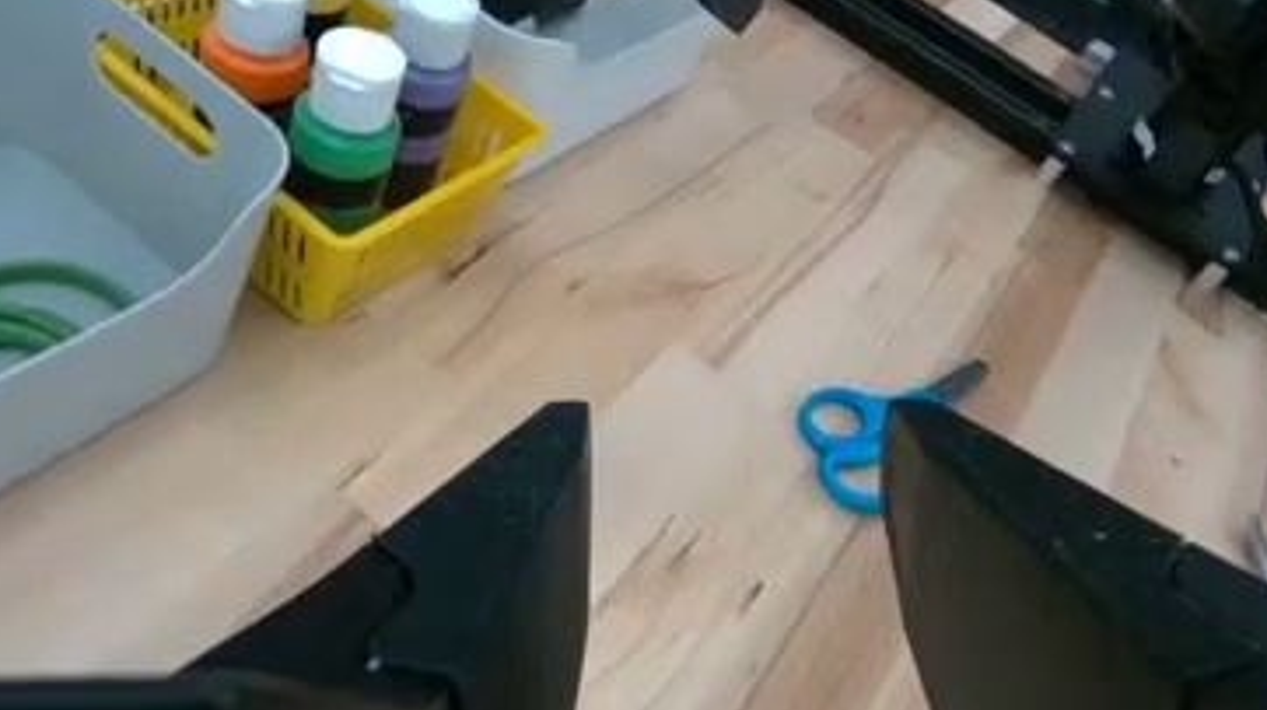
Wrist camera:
Input: Suppose the photo is turned upside down. Does the cap located at [439, 5] end up nearer the top than the green bottle located at [344, 138]?
A: yes
B: no
Output: B: no
Input: Which direction of camera yaw, right or left, would bring the yellow basket located at [320, 267] closer to the middle of the image?
A: right
B: left
Output: B: left
